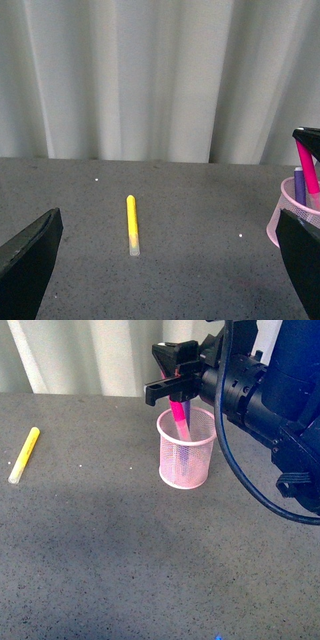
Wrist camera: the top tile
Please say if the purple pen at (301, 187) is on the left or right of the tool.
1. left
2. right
2

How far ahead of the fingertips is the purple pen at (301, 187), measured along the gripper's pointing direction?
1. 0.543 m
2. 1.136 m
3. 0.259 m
3

